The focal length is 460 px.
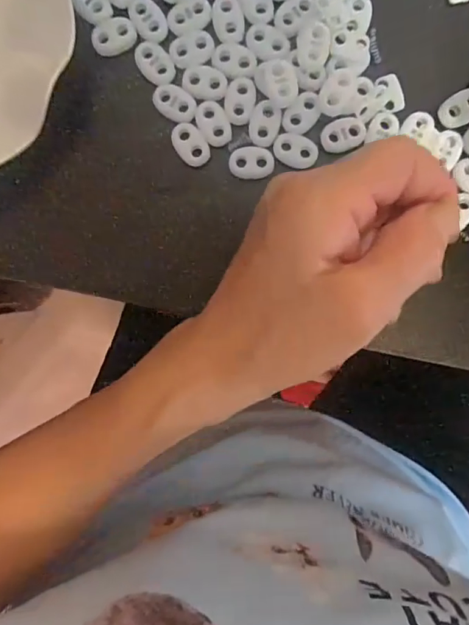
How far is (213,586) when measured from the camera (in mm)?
187

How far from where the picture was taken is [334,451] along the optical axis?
319mm

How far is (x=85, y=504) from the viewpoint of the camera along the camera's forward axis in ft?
0.715

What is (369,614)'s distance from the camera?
191 mm

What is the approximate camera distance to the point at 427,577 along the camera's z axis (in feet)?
0.777

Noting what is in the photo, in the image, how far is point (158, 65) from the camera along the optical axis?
22.9 centimetres

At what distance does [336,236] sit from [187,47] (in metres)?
0.142

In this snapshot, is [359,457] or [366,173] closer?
[366,173]

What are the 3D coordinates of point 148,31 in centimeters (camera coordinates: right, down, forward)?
(-4.3, -13.9, 22.8)

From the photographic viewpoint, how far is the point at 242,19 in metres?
0.229

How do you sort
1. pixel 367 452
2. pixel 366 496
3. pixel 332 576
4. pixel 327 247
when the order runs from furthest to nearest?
pixel 367 452 > pixel 366 496 > pixel 332 576 > pixel 327 247

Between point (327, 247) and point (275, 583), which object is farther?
point (275, 583)

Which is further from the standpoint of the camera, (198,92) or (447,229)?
(198,92)

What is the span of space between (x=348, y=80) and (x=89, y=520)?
24.4 cm

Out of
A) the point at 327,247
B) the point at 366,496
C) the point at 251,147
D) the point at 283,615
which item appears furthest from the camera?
the point at 366,496

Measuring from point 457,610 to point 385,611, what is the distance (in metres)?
0.040

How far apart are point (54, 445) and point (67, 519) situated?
0.034m

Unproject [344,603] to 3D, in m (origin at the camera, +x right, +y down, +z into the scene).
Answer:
(0.046, 0.123, 0.195)

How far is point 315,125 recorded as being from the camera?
0.767ft

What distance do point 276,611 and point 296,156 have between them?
20.4cm

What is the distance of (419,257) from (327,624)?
5.84 inches

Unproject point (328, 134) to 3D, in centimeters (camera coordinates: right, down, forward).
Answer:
(4.7, -8.9, 23.2)

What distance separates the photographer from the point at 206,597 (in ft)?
0.593
